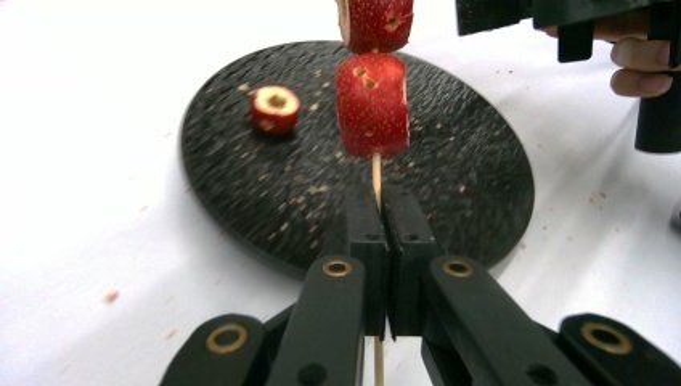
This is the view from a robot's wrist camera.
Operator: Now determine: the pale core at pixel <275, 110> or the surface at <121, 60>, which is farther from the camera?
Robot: The surface at <121, 60> is further.
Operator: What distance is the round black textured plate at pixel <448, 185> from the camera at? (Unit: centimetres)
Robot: That's 20.9 cm.
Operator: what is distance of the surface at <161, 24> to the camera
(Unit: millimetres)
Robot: About 294 mm from the camera.
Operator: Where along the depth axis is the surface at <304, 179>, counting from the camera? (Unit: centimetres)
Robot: Approximately 19.6 cm.
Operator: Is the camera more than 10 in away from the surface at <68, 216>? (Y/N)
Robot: N
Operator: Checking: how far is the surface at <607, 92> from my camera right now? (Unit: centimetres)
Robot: About 33.8 cm from the camera.
